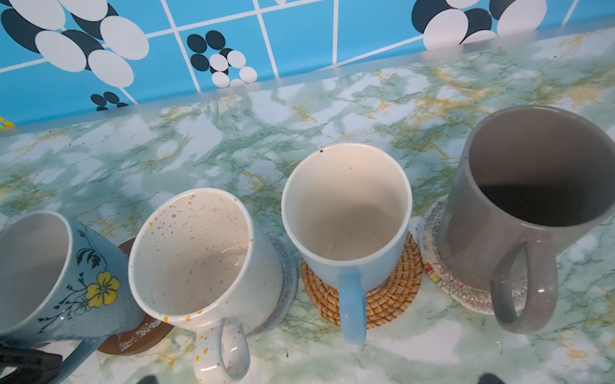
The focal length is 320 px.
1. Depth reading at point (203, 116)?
around 431mm
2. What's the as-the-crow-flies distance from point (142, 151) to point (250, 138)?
around 147mm
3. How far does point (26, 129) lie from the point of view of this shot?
around 502mm
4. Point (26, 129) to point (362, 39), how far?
around 510mm
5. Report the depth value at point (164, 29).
around 419mm
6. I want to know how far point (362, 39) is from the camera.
around 429mm
